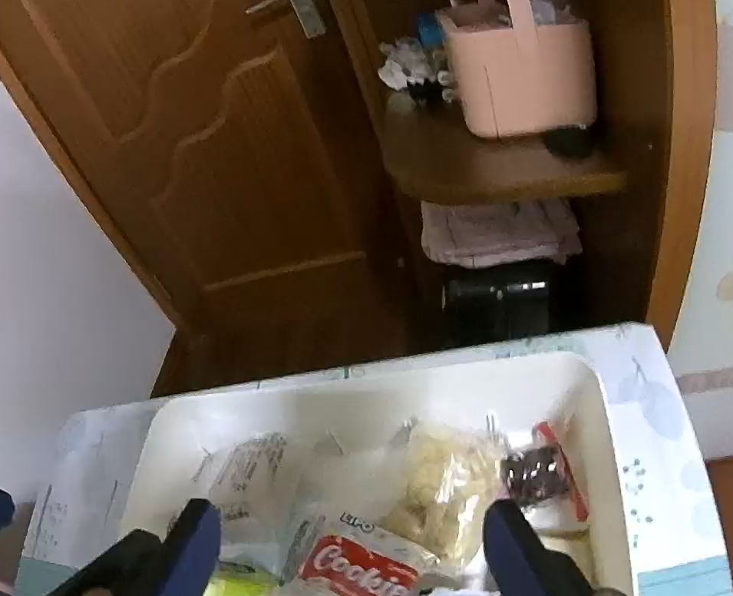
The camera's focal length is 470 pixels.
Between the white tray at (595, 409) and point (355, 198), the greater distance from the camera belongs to point (355, 198).
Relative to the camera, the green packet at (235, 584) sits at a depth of twenty-two centimetres.
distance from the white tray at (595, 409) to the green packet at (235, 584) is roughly twenty-three centimetres
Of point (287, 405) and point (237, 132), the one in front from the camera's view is point (287, 405).
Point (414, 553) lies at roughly twenty-four centimetres from the camera.
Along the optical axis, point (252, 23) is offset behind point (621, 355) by fifty-four centimetres.
